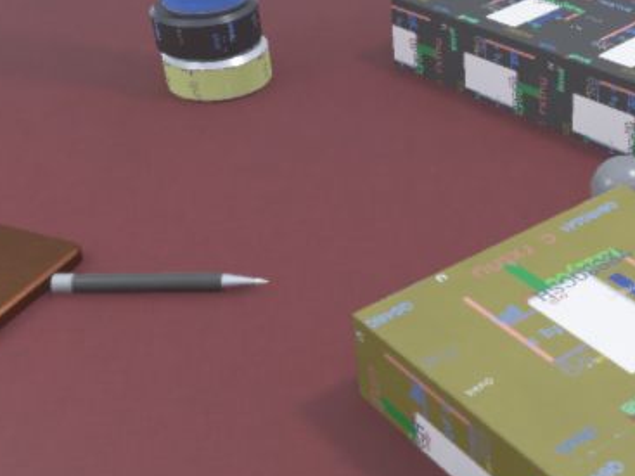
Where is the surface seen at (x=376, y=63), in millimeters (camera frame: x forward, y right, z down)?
(920, 51, -149)

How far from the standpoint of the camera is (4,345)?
637 millimetres

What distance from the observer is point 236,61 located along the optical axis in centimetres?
86.4

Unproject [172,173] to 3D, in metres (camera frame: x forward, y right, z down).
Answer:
(0.789, -0.103, -0.046)

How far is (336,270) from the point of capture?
666 mm

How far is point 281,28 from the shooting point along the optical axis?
3.285 feet

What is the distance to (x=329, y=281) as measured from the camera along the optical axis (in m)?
0.66

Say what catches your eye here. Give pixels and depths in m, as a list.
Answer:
- marker (149, 283): 0.658 m
- can (206, 32): 0.845 m

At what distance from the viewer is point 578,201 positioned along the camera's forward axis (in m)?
0.70

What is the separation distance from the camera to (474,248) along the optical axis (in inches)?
26.41

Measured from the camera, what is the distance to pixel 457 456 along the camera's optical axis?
49.5cm
